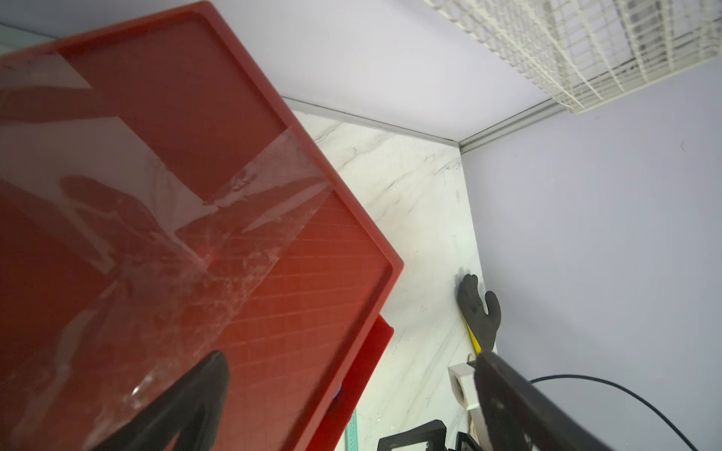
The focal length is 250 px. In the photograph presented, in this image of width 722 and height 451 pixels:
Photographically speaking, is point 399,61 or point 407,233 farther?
point 407,233

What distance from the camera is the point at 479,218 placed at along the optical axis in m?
0.751

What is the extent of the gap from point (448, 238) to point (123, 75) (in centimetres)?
61.9

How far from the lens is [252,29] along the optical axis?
0.305m

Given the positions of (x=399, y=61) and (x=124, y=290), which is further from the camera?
(x=399, y=61)

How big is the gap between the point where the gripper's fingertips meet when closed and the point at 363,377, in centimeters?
18.5

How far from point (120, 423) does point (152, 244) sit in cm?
6.5

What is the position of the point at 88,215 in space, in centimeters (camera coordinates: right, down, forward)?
(-10.6, -0.3, 10.1)

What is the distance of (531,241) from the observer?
0.654 meters

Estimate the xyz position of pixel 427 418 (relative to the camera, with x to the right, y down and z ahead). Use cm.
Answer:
(13.8, 35.2, 48.6)

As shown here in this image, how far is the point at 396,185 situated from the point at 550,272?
1.457ft

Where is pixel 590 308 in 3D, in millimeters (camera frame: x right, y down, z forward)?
(530, 182, 569)

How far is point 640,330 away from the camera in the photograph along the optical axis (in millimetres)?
512

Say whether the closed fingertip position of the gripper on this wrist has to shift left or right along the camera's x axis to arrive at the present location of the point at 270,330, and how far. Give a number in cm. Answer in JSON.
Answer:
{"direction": "left", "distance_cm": 4.5}

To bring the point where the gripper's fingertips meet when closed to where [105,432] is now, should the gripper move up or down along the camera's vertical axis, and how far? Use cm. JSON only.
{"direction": "down", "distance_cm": 2.3}

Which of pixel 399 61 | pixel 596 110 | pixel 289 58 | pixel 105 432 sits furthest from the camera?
pixel 596 110

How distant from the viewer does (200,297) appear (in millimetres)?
118

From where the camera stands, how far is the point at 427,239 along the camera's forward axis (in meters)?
0.578

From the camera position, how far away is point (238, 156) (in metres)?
0.139

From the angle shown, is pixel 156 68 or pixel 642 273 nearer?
pixel 156 68

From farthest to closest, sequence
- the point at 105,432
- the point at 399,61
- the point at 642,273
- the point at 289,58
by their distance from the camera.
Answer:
the point at 642,273
the point at 399,61
the point at 289,58
the point at 105,432

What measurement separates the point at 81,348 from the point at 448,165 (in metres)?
0.715

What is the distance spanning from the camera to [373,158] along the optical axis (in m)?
0.517

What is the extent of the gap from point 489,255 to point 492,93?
40.8cm

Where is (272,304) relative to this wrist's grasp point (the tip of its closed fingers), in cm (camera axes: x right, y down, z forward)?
(-4.5, -0.9, 4.1)

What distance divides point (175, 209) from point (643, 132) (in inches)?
30.60

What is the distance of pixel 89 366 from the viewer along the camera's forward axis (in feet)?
0.309
